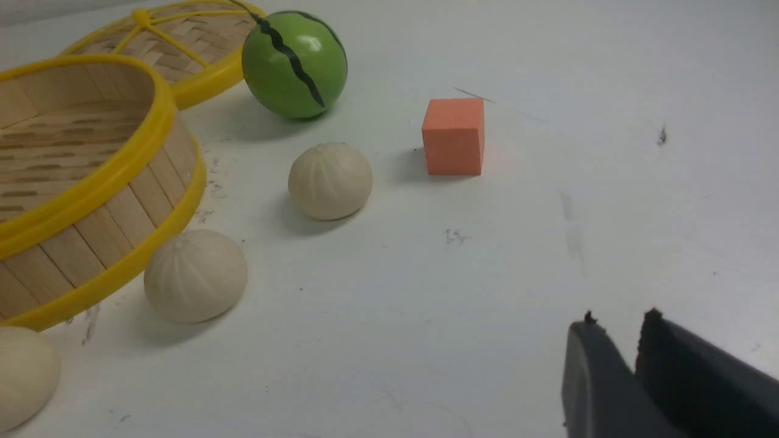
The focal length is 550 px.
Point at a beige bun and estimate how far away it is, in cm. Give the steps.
Location: (194, 275)
Edge pixels: (175, 236), (216, 317)
Size in pixels = sqrt((216 - 175)^2 + (317 - 236)^2) = 91 px
True size ≈ 4.7 cm
Distance from the camera = focal length * true size / size in pixels = 550 * 4.7 / 91 = 28.4 cm
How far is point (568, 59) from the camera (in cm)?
42.7
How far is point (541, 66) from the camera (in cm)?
42.6
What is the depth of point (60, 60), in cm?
42.3
